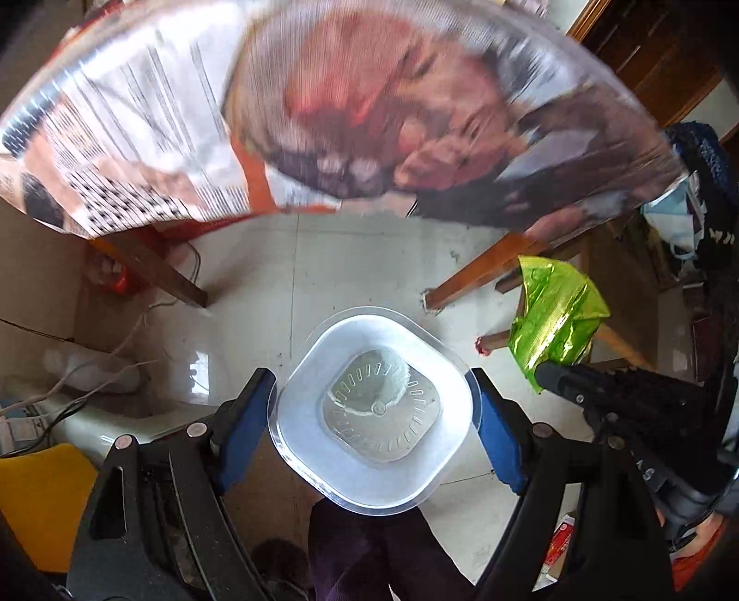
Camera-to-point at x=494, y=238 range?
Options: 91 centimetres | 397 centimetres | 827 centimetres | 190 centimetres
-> 91 centimetres
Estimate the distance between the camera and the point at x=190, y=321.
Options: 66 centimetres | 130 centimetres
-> 66 centimetres
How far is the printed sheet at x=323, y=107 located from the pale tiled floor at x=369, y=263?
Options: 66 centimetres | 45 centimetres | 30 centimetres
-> 66 centimetres
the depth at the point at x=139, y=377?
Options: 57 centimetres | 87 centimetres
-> 57 centimetres
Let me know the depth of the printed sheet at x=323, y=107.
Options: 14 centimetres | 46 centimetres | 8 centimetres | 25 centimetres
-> 14 centimetres
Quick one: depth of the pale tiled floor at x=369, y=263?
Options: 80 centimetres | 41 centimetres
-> 80 centimetres
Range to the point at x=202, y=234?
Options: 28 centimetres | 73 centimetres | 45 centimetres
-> 73 centimetres
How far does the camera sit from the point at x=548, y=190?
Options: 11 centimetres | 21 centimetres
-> 21 centimetres
